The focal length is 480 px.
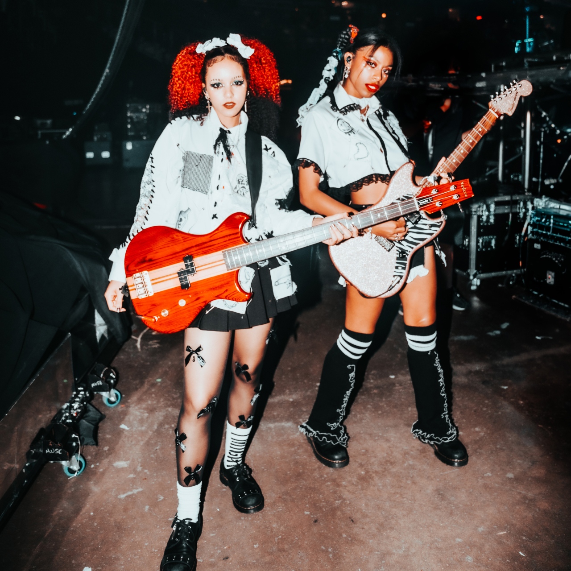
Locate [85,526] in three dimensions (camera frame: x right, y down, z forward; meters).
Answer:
(-0.92, 1.11, 2.22)

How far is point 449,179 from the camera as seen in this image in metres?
2.05

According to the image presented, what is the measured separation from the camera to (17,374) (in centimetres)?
249

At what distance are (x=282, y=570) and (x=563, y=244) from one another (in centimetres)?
392

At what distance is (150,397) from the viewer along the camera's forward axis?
10.9 feet

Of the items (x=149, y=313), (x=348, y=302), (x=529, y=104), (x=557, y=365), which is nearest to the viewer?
(x=149, y=313)

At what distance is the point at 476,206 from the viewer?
5.21 meters

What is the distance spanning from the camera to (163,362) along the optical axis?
3816 mm

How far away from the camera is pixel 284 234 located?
188cm

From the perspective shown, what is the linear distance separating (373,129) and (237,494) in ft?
5.99

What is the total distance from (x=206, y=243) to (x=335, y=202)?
25.6 inches

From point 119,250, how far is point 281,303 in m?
0.67

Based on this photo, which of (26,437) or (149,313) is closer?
(149,313)

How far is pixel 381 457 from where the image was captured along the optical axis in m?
2.63

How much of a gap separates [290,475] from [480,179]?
5666 millimetres

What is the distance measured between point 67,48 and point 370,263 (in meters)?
8.54

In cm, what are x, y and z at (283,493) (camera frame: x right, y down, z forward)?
(-1, 103, 240)

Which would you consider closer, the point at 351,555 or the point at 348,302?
the point at 351,555

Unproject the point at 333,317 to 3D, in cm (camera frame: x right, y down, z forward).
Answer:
(46, 31, 468)

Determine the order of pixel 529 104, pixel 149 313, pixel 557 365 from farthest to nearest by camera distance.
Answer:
pixel 529 104
pixel 557 365
pixel 149 313

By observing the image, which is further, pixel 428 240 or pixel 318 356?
pixel 318 356

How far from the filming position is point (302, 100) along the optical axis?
46.6ft

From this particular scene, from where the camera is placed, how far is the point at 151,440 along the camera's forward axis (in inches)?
112
